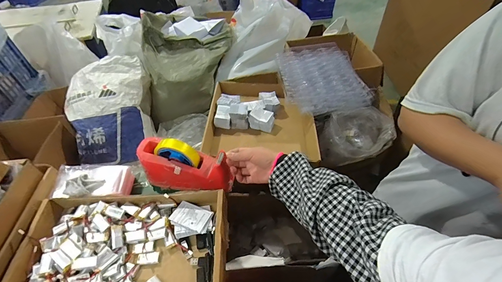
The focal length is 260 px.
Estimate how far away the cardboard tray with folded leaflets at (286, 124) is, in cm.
93.5
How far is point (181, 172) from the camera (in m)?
0.53
